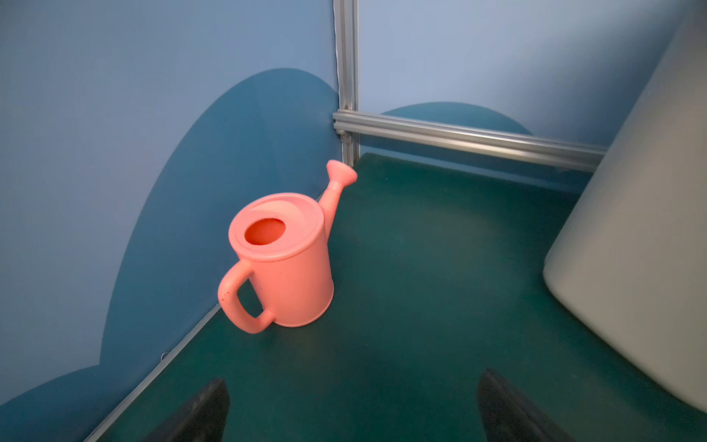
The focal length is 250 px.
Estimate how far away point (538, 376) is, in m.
0.251
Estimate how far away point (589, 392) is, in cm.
24.0
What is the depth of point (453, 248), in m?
0.371
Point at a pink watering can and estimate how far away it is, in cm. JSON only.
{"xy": [281, 227], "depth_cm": 25.6}
